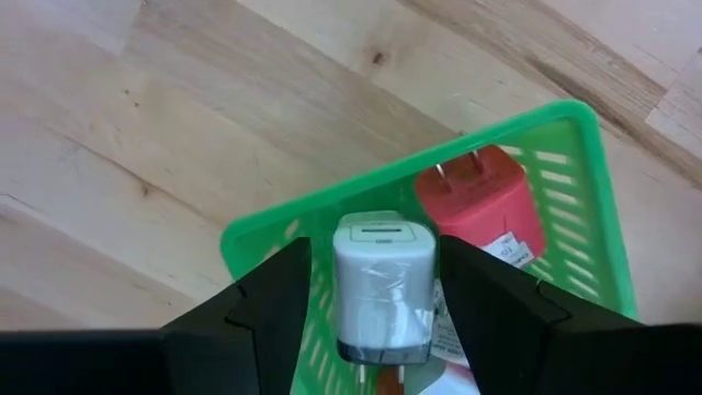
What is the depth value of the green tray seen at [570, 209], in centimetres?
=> 11.4 cm
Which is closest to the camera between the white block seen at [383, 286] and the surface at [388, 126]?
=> the white block seen at [383, 286]
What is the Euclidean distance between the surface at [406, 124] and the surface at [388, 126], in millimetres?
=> 8 mm
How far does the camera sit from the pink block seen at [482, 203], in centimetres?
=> 11.4 cm
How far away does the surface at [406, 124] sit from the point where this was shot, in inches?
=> 6.0 in
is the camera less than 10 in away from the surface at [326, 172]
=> yes
